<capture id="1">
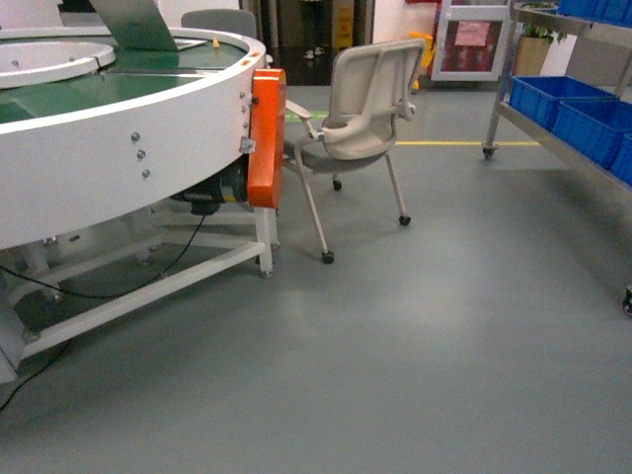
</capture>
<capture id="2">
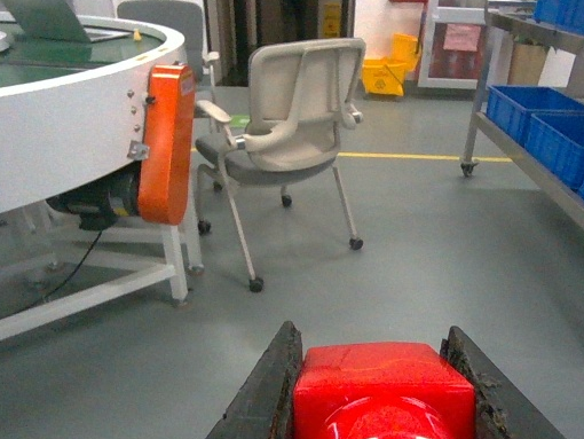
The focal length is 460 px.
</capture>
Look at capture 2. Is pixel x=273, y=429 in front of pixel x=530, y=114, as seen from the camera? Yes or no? yes
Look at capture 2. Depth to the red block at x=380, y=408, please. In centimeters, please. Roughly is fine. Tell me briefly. I'd estimate 7 centimetres.
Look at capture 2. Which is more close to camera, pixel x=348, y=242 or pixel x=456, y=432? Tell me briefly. It looks like pixel x=456, y=432 is nearer.
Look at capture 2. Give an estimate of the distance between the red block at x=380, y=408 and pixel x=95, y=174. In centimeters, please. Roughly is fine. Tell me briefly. It's about 121 centimetres.
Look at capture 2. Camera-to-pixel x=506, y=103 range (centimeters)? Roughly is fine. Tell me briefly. Estimated at 215 centimetres.
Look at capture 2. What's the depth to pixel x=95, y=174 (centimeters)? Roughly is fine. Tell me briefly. Roughly 117 centimetres from the viewpoint.
